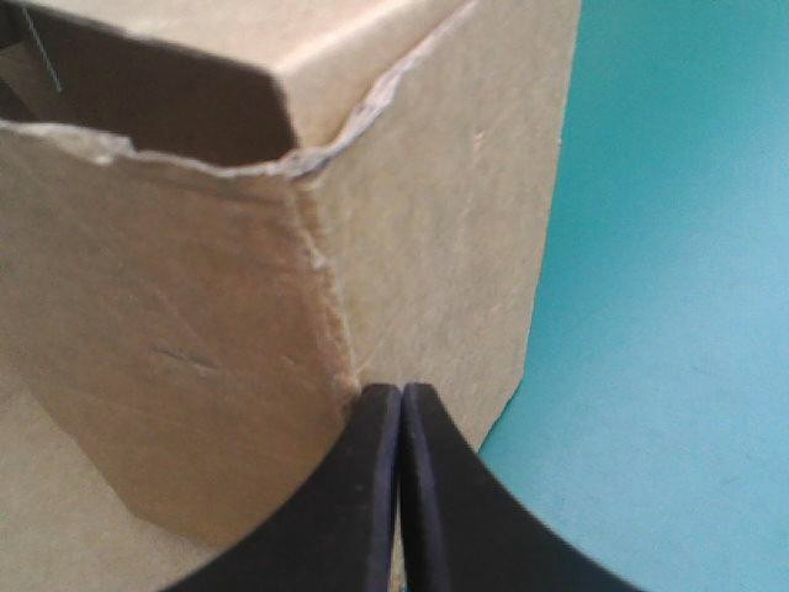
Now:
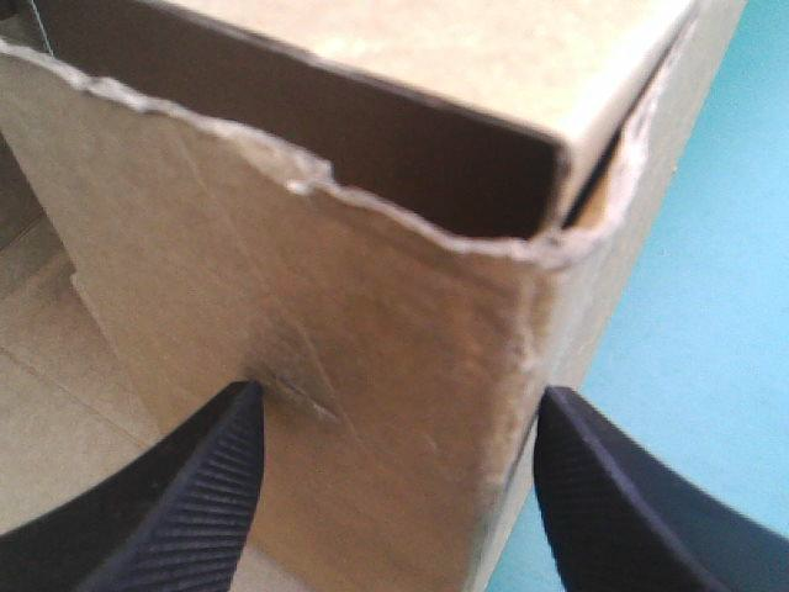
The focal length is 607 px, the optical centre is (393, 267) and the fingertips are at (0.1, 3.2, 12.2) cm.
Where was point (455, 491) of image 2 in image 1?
[321, 400]
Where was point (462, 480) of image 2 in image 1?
[321, 387]
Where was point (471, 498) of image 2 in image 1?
[333, 401]
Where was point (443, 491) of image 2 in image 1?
[313, 404]
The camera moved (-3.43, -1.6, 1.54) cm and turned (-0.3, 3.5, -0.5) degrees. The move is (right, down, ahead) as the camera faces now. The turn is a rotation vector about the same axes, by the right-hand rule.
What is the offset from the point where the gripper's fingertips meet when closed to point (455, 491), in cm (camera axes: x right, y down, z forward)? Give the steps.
Same point in image 1: (321, 400)
Lens distortion: small
With the camera's turn undone = (321, 400) rotated by (0.3, -3.5, 0.5) degrees = (282, 397)
Disparity in x = 282 - 455 = -173 px
Pixels from centre = 282 - 393 = -111 px
Depth = (focal length × move right - pixels from centre × move ahead) / disparity = (607 × (-3.43) - (-111) × 1.54) / (-173) = (-2082.01 - (-170.94)) / (-173) = -1911.07 / (-173) = 11.0 cm
Right of the camera = (x - centre x) × depth / focal length = (455 - 393) × 11.0 / 607 = 1.1 cm
Down from the camera = (y - centre y) × depth / focal length = (491 - 267) × 11.0 / 607 = 4.1 cm
Offset = (right, down, depth) - fingertips = (1.1, 4.1, 11.0) - (0.1, 3.2, 12.2) = (1.0, 0.9, -1.2) cm
Between the fingers? yes
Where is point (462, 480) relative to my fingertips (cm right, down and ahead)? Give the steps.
Same point in image 1: (321, 387)
Lens distortion: small
With the camera's turn undone = (321, 387) rotated by (0.3, -3.5, 0.5) degrees = (282, 384)
Disparity in x = 282 - 462 = -180 px
Pixels from centre = 282 - 393 = -111 px
Depth = (focal length × move right - pixels from centre × move ahead) / disparity = (607 × (-3.43) - (-111) × 1.54) / (-180) = (-2082.01 - (-170.94)) / (-180) = -1911.07 / (-180) = 10.6 cm
Right of the camera = (x - centre x) × depth / focal length = (462 - 393) × 10.6 / 607 = 1.2 cm
Down from the camera = (y - centre y) × depth / focal length = (480 - 267) × 10.6 / 607 = 3.7 cm
Offset = (right, down, depth) - fingertips = (1.2, 3.7, 10.6) - (0.1, 3.2, 12.2) = (1.1, 0.5, -1.6) cm
Between the fingers? yes
